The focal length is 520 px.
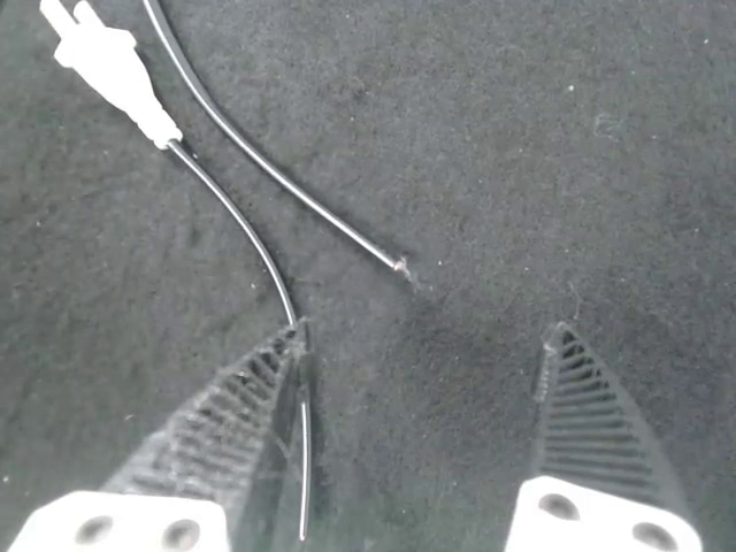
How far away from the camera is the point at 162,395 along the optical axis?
0.16 meters

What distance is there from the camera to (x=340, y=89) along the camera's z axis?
16.9cm

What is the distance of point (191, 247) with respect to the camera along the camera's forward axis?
16.6 centimetres

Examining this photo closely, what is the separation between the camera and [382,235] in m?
0.16

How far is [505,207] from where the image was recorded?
16.4 centimetres

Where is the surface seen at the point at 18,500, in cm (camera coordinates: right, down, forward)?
(-10.6, 7.2, 16.1)

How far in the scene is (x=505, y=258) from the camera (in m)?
0.16

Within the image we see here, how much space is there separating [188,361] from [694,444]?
0.508 ft

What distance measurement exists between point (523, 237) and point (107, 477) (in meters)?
0.15

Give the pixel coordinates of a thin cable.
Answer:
[257, 242]

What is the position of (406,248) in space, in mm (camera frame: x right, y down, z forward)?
(14, -6, 164)

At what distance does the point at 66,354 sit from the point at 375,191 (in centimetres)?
11.0

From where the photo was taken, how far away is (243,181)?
16.7 centimetres

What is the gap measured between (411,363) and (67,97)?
141mm

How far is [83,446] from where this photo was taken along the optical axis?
16.2cm
